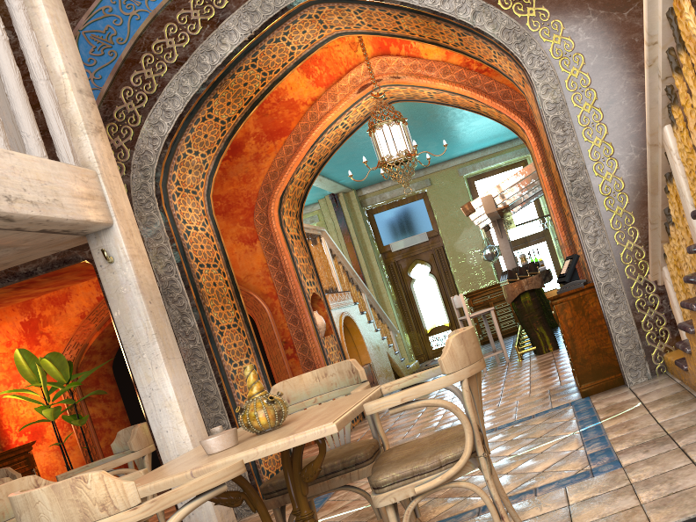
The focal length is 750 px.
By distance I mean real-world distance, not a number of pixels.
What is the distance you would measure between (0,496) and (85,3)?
526cm

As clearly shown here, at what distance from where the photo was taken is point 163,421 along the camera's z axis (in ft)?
17.7

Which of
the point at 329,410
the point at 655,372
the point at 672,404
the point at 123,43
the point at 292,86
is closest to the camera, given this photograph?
the point at 329,410

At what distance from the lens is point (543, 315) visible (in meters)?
11.5

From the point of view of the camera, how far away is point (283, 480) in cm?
440

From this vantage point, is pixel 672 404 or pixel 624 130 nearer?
pixel 672 404

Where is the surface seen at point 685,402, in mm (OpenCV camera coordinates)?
(2521, 1074, 5236)

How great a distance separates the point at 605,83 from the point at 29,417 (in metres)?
8.84

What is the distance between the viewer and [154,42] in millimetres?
7732

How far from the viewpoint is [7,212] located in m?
4.52

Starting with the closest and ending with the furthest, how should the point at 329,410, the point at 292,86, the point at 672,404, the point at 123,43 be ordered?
1. the point at 329,410
2. the point at 672,404
3. the point at 123,43
4. the point at 292,86

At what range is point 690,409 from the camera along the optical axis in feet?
16.4

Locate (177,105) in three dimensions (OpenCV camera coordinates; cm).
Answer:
(-148, -140, 758)

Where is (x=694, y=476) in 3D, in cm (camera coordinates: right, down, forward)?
(183, 116, 365)

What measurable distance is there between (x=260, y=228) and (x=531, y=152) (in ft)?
12.8

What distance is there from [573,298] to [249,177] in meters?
5.46

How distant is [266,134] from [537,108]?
466 centimetres

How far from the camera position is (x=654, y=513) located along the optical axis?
11.1 feet

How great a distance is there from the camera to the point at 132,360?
544cm

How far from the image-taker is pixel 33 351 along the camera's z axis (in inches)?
455

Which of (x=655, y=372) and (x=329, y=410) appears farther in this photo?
(x=655, y=372)

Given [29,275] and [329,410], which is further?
[29,275]

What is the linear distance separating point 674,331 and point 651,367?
0.41 m
